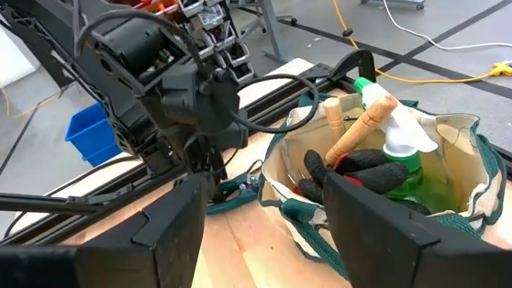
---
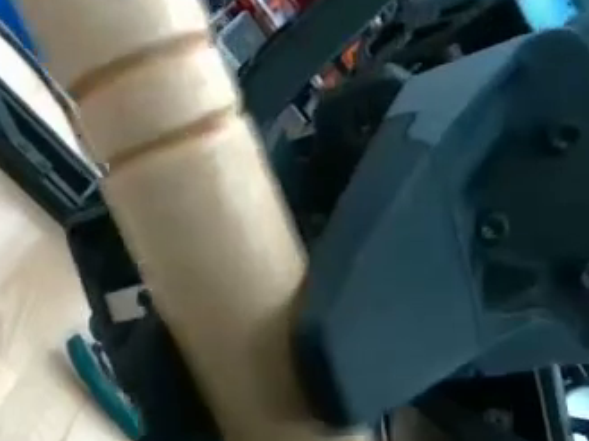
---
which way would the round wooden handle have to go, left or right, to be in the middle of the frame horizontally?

right

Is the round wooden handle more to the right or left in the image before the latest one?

right

